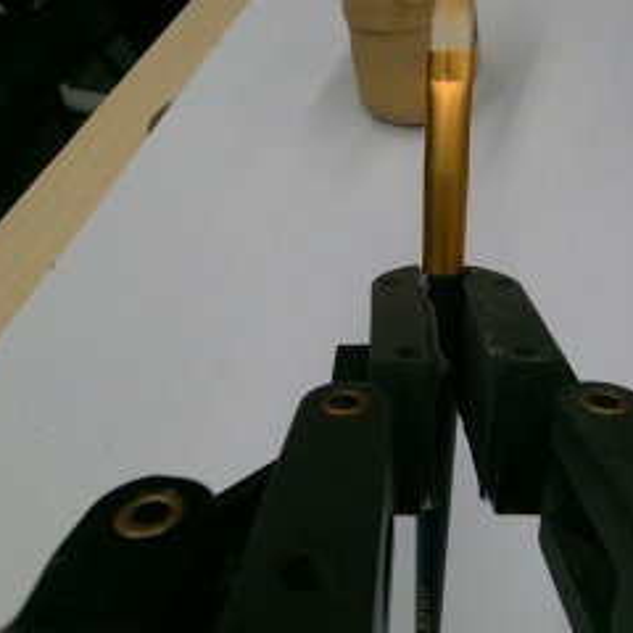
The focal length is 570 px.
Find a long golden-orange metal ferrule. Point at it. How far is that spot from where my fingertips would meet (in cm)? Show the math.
Where the fingertips would meet: at (454, 327), depth ≈ 11.2 cm
Long golden-orange metal ferrule: at (444, 172), depth ≈ 8.6 cm
Ahead = object depth - fingertip depth = 8.6 - 11.2 = -2.6 cm
Right of the fingertips ≈ -0.4 cm
Down from the fingertips ≈ -2.4 cm
Total distance = √(ahead² + right² + down²) = √((-2.6)² + (-0.4)² + (-2.4)²) = 3.6 cm
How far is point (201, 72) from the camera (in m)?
0.400
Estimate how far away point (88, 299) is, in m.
0.314
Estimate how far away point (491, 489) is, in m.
0.084
